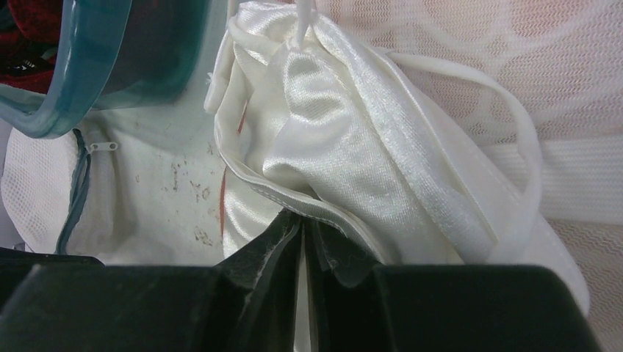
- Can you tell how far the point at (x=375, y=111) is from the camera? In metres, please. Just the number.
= 0.120
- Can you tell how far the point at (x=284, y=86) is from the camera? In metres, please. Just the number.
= 0.134
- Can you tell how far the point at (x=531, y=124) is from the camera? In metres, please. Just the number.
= 0.105
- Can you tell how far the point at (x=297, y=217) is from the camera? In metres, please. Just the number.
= 0.120
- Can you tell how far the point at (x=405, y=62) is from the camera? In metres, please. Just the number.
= 0.126
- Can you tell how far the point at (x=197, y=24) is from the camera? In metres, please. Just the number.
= 0.209
